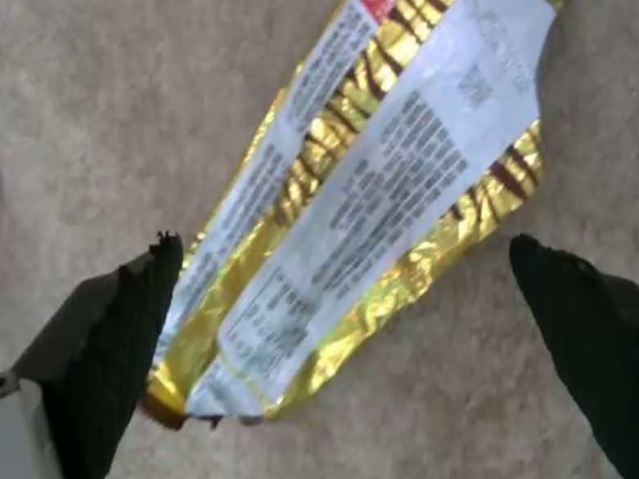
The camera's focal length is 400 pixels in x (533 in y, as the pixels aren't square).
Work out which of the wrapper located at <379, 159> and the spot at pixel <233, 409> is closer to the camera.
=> The wrapper located at <379, 159>
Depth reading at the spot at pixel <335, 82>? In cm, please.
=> 13.1 cm
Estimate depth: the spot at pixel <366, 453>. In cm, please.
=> 17.8 cm
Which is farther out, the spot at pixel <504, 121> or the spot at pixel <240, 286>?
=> The spot at pixel <240, 286>
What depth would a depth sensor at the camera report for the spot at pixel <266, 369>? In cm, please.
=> 15.8 cm
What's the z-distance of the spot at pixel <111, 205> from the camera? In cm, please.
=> 19.3 cm
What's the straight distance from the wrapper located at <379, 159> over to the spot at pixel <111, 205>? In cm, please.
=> 13.6 cm
